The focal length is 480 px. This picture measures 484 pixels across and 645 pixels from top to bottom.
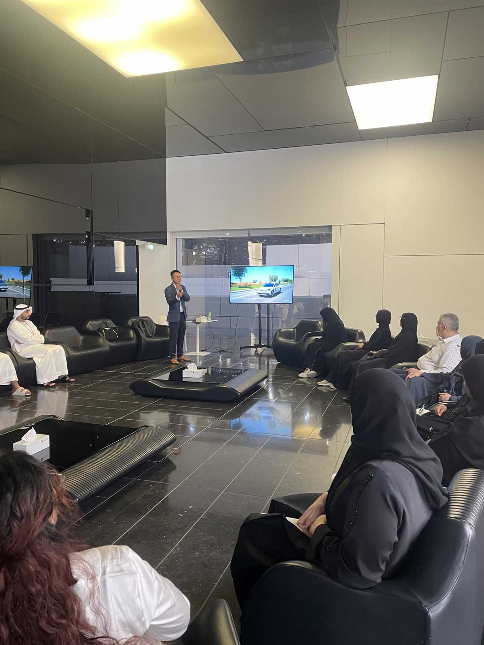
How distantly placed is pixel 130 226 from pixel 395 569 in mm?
9643

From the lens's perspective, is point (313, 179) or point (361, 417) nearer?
point (361, 417)

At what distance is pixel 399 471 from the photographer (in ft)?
5.31

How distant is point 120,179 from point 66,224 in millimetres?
1737

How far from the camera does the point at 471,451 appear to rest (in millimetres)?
2891

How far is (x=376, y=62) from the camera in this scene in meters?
6.08

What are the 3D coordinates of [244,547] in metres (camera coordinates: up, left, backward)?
(-0.98, -0.01, -2.10)

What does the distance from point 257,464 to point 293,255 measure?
7.10 m

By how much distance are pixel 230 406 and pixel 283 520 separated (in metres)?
4.05

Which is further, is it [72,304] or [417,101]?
[72,304]

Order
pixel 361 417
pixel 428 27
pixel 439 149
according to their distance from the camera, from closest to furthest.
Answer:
pixel 361 417, pixel 428 27, pixel 439 149

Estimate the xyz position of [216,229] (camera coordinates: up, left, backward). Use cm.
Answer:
(210, 58, -1094)

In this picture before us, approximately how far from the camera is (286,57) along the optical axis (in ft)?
19.8

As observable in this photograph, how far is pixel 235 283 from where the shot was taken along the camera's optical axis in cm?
1080

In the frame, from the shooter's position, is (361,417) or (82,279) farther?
(82,279)

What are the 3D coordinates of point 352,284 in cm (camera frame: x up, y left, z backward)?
(78, -226, -992)

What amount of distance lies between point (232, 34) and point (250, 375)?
4.20 metres

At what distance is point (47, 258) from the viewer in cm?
865

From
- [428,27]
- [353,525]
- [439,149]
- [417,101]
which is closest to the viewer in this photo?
[353,525]

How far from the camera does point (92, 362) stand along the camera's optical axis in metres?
8.50

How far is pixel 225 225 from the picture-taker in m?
10.8

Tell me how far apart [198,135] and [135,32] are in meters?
4.61

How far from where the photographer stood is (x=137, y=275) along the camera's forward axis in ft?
37.1
